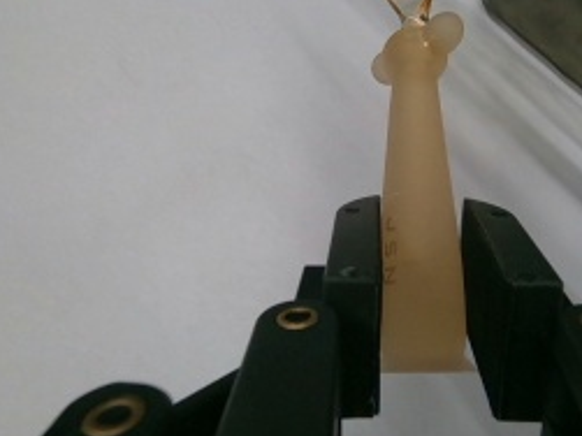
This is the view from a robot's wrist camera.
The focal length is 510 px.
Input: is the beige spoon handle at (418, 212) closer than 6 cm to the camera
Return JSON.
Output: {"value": false}
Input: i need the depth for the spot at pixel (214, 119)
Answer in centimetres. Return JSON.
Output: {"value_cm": 17.5}
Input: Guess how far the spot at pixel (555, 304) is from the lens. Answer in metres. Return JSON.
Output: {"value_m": 0.066}
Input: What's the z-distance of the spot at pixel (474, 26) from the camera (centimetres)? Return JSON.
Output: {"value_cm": 17.4}
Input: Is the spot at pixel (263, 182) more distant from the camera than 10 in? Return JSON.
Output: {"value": false}
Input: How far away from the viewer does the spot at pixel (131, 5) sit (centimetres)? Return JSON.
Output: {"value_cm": 20.3}
